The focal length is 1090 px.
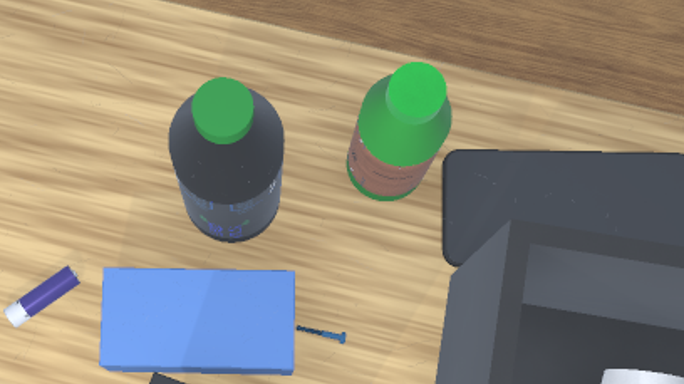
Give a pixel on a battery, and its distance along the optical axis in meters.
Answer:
(42, 295), 0.670 meters

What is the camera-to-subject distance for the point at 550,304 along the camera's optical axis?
27.21 inches

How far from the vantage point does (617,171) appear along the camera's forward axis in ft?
2.370

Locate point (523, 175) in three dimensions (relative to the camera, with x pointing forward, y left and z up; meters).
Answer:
(0.717, -0.115, 0.010)

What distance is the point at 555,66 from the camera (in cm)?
141.6

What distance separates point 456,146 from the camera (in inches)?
28.64

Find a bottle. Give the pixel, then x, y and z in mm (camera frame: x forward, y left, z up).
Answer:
(399, 131), at (599, -30, 32)

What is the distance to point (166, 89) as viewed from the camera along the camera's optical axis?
2.371ft

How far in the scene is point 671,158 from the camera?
727mm

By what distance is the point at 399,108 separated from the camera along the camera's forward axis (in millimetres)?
577

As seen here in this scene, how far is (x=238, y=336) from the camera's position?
63.8 cm
